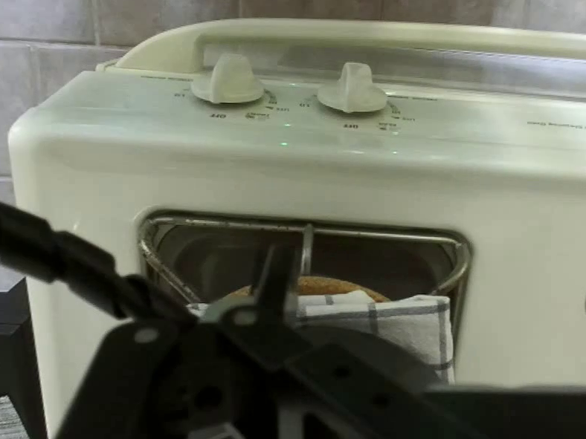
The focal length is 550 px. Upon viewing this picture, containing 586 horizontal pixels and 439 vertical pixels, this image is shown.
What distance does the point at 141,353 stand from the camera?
105mm

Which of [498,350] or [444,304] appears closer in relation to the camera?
[444,304]

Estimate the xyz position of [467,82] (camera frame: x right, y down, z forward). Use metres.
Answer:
(0.142, -0.111, 0.431)

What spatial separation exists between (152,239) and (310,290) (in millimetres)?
112

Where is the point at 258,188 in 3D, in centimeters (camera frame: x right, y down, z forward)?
(-2.1, -2.0, 34.7)

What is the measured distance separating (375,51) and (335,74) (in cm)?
3.8

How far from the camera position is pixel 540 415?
0.09 meters

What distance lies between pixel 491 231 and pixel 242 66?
0.660 feet

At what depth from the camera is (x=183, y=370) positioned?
0.11 meters

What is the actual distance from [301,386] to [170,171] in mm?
275

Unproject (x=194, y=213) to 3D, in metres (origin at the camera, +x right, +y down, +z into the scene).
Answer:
(-0.063, -0.004, 0.357)

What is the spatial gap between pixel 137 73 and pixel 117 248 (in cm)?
14.6

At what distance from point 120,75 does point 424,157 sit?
0.793 ft

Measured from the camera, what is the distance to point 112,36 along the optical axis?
3.899 ft

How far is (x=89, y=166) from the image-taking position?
1.139 ft

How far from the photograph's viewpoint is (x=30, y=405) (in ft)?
2.06

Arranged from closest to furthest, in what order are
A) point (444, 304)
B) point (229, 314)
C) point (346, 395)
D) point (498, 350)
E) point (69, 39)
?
point (346, 395)
point (229, 314)
point (444, 304)
point (498, 350)
point (69, 39)

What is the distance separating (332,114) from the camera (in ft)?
1.22

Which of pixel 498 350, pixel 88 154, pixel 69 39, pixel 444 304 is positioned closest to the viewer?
pixel 444 304

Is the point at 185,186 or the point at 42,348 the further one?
the point at 42,348

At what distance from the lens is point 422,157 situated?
330 mm

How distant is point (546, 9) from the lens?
107.4 centimetres

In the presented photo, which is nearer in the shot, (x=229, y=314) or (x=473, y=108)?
(x=229, y=314)
